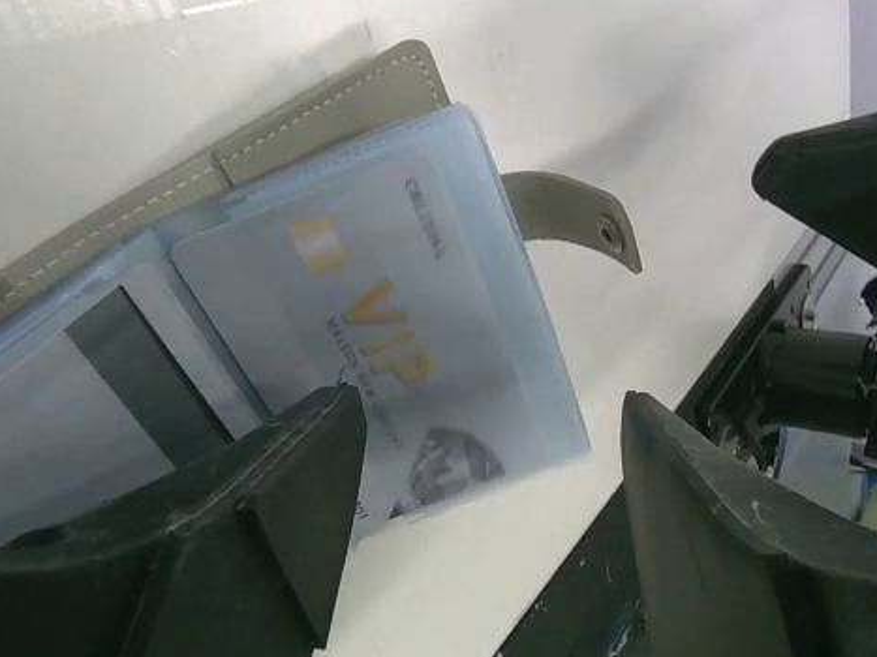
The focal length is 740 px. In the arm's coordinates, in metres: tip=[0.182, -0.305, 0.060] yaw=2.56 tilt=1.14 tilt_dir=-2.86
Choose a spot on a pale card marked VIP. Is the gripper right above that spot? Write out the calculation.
Pale card marked VIP: pixel (374, 340)
Spot straight below the gripper: (402, 383)
Gap right in the image ~ -0.005 m
Gap up in the image ~ 0.010 m
Image right, in the arm's axes = (cos(yaw), sin(yaw)) = (cos(2.56), sin(2.56)) = (-0.836, 0.549)
Image up, in the arm's axes = (-sin(yaw), cos(yaw)) = (-0.549, -0.836)
Move = gap right * image right + gap up * image up = -0.005 * (-0.836, 0.549) + 0.010 * (-0.549, -0.836) = (-0.001, -0.011) m
Goal = tip + move = (0.182, -0.305) + (-0.001, -0.011) = (0.181, -0.316) m
Length of the move = sqrt((-0.001)**2 + (-0.011)**2) = 0.011 m
Lined up (within 0.02 m)? 0.011 < 0.02, so yes
